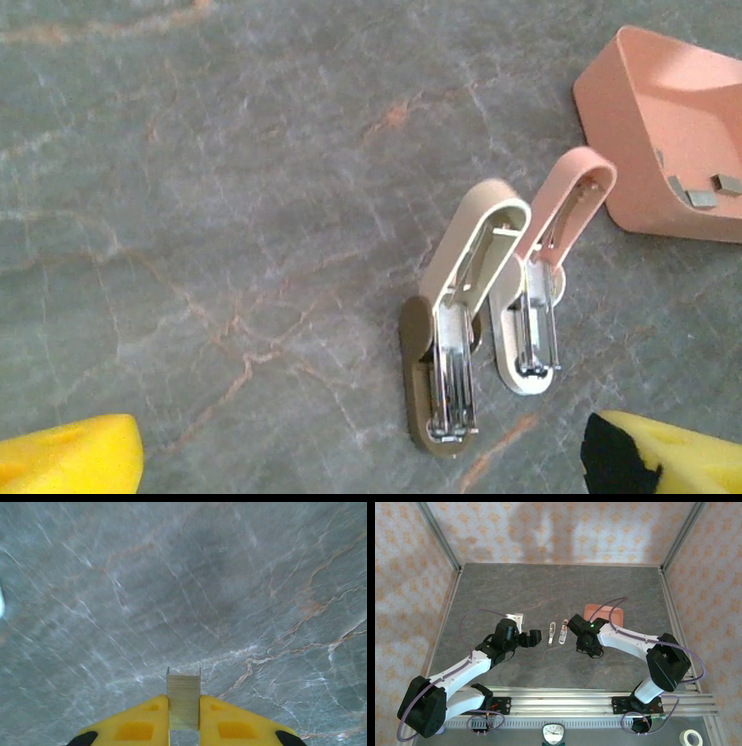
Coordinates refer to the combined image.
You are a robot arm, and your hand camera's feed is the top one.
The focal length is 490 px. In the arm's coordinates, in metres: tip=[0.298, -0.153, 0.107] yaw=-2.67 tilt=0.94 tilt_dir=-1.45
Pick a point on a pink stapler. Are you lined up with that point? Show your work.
Pink stapler: pixel (543, 295)
Spot straight below the gripper: (251, 452)
Offset right in the picture ≈ 0.130 m
Offset up in the picture ≈ 0.070 m
Picture right, in the arm's axes = (cos(yaw), sin(yaw)) = (cos(-2.67), sin(-2.67)) = (-0.891, -0.454)
Picture up, in the arm's axes = (-sin(yaw), cos(yaw)) = (0.454, -0.891)
Move = offset right × picture right + offset up × picture up = 0.130 × (-0.891, -0.454) + 0.070 × (0.454, -0.891) = (-0.084, -0.121) m
New position = tip + move = (0.298, -0.153) + (-0.084, -0.121) = (0.214, -0.274) m
Length of the move = √((-0.084)² + (-0.121)²) = 0.147 m
Lined up (within 0.02 m)? 0.147 ≥ 0.02, so no
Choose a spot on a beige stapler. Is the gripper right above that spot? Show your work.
Beige stapler: pixel (456, 331)
Spot straight below the gripper: (251, 452)
Offset right in the picture ≈ 0.079 m
Offset up in the picture ≈ 0.046 m
Picture right, in the arm's axes = (cos(yaw), sin(yaw)) = (cos(-2.67), sin(-2.67)) = (-0.891, -0.454)
Picture up, in the arm's axes = (-sin(yaw), cos(yaw)) = (0.454, -0.891)
Move = offset right × picture right + offset up × picture up = 0.079 × (-0.891, -0.454) + 0.046 × (0.454, -0.891) = (-0.050, -0.077) m
New position = tip + move = (0.298, -0.153) + (-0.050, -0.077) = (0.248, -0.230) m
Length of the move = √((-0.050)² + (-0.077)²) = 0.092 m
Lined up (within 0.02 m)? 0.092 ≥ 0.02, so no
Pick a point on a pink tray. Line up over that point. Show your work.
Pink tray: pixel (619, 98)
Spot straight below the gripper: (251, 452)
Offset right in the picture ≈ 0.198 m
Offset up in the picture ≈ 0.197 m
Picture right, in the arm's axes = (cos(yaw), sin(yaw)) = (cos(-2.67), sin(-2.67)) = (-0.891, -0.454)
Picture up, in the arm's axes = (-sin(yaw), cos(yaw)) = (0.454, -0.891)
Move = offset right × picture right + offset up × picture up = 0.198 × (-0.891, -0.454) + 0.197 × (0.454, -0.891) = (-0.087, -0.265) m
New position = tip + move = (0.298, -0.153) + (-0.087, -0.265) = (0.211, -0.418) m
Length of the move = √((-0.087)² + (-0.265)²) = 0.279 m
Lined up before moving (within 0.02 m)? 0.279 ≥ 0.02, so no
